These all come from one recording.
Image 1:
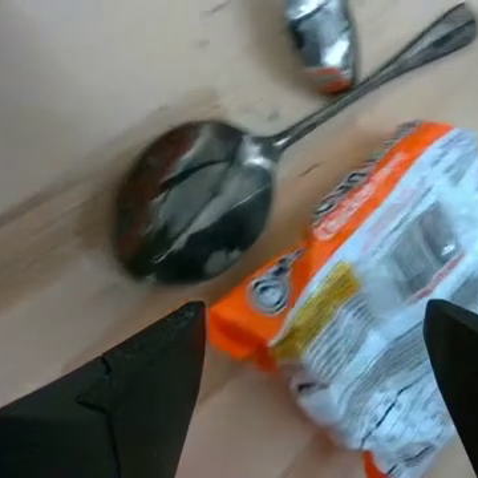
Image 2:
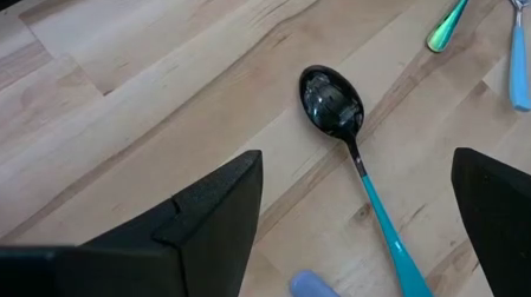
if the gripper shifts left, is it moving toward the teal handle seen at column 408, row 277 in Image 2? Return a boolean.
False
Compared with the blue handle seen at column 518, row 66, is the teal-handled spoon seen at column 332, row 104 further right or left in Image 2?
Left
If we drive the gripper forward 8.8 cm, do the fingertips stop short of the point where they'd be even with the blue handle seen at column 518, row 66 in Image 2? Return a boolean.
True
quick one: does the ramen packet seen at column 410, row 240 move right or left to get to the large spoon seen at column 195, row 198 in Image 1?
Left
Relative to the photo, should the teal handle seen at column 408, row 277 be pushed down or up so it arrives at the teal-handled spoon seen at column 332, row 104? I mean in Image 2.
Up
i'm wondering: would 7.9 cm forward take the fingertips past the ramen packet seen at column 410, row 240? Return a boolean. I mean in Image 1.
True
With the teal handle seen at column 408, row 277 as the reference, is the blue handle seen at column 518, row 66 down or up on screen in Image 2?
Up
